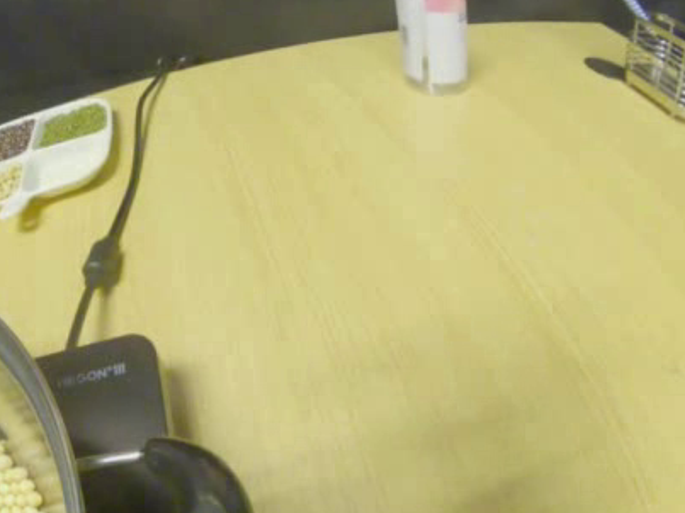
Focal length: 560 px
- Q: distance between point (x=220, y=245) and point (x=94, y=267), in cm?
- About 8.4 cm.
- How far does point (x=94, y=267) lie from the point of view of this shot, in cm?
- About 32.1 cm.
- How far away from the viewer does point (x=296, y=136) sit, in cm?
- About 44.7 cm.
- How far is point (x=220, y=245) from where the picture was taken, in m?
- About 0.354 m.
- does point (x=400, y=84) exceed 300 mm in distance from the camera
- Yes.
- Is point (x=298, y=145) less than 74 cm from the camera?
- Yes.
